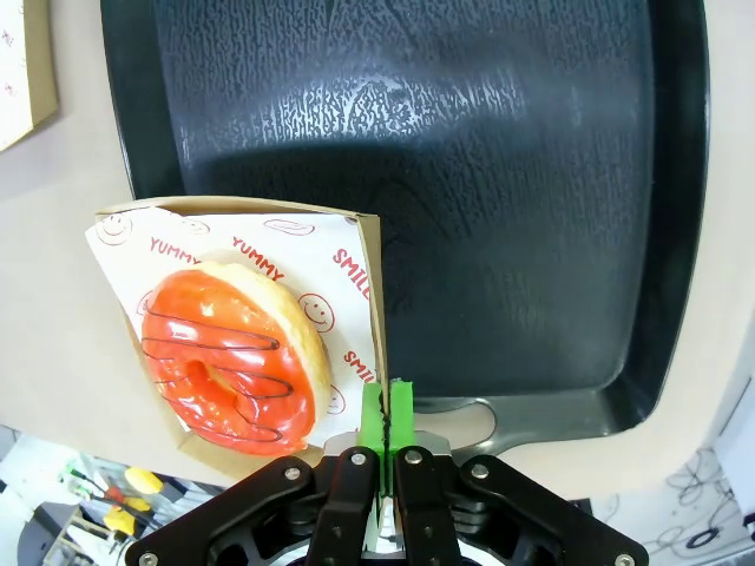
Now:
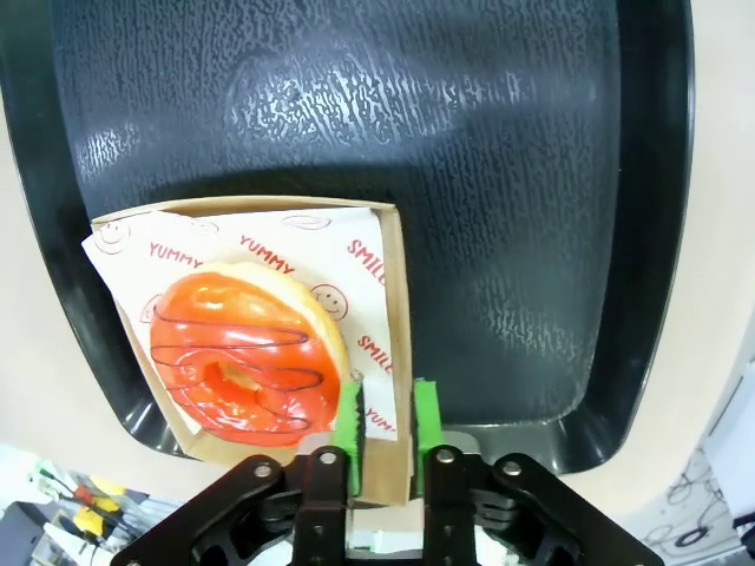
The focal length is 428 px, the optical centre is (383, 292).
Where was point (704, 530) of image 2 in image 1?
[715, 531]
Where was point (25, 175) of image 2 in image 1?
[134, 171]
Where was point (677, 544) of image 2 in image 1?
[688, 545]
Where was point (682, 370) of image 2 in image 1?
[700, 347]
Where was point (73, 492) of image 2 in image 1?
[105, 492]
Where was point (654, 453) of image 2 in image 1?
[678, 422]
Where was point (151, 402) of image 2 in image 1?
hidden
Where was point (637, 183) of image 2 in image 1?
[666, 193]
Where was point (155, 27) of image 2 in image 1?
[277, 48]
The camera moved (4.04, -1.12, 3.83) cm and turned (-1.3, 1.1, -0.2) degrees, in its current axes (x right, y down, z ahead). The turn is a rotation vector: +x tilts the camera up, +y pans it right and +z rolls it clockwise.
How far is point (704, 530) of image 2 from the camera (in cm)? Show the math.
Match in image 1: (715, 531)
Lens distortion: too large to triangulate
Depth ≈ 167.8 cm
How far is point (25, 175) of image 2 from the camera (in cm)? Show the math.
Match in image 1: (134, 171)
Lens distortion: too large to triangulate
Depth ≈ 15.0 cm
